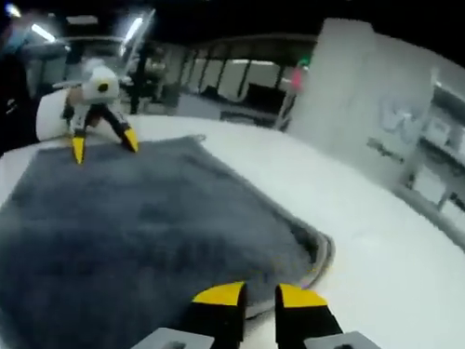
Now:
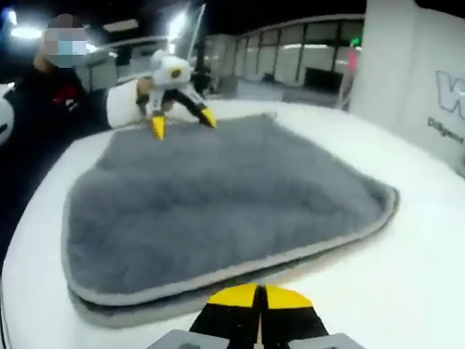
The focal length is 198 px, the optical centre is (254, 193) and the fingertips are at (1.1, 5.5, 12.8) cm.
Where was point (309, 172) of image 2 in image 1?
[229, 216]
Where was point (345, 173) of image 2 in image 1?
[272, 215]
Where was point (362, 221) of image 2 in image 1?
[291, 275]
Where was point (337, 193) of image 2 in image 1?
[260, 243]
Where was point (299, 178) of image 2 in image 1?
[214, 226]
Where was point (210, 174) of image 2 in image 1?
[117, 216]
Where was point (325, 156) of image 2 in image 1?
[251, 193]
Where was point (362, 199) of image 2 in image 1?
[289, 250]
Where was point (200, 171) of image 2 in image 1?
[108, 212]
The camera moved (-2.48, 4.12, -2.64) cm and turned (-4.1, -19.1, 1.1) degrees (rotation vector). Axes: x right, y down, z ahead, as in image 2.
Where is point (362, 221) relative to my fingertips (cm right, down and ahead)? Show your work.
In image 1: (291, 275)
Lens distortion: too large to triangulate
Estimated depth ≈ 17.5 cm
Right of the camera ≈ 10.7 cm
Down from the camera ≈ 2.7 cm
From the fingertips = (right, down, depth) − fingertips = (10.7, 2.7, 17.5) − (1.1, 5.5, 12.8) = (9.6, -2.8, 4.7) cm
Between the fingers? no
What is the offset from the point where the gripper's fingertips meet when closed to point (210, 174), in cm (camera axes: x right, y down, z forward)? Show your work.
In image 1: (117, 216)
Lens distortion: too large to triangulate
Estimated depth ≈ 21.3 cm
Right of the camera = (x − centre x) × depth ÷ focal length = (210 − 254) × 21.3 ÷ 198 = -4.7 cm
Down from the camera = (y − centre y) × depth ÷ focal length = (174 − 193) × 21.3 ÷ 198 = -2.0 cm
From the fingertips = (right, down, depth) − fingertips = (-4.7, -2.0, 21.3) − (1.1, 5.5, 12.8) = (-5.8, -7.5, 8.5) cm
Between the fingers? no
